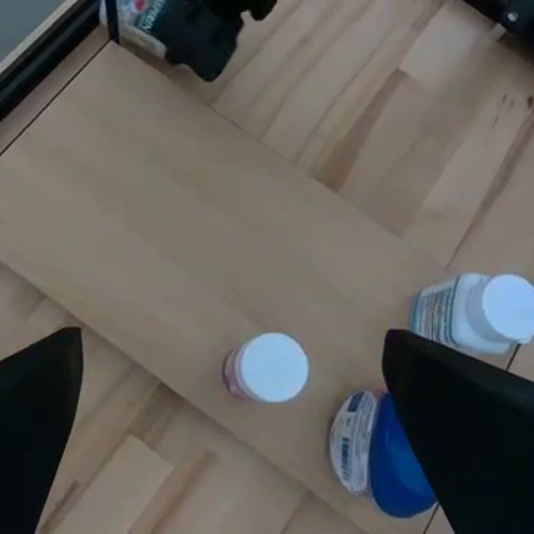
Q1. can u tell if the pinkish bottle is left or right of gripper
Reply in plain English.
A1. With the gripper as reference, the pinkish bottle sits to the right.

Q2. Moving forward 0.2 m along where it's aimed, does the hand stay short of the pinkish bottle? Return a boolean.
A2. False

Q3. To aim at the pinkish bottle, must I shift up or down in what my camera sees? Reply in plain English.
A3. In the gripper's camera frame, the direction toward the pinkish bottle is down.

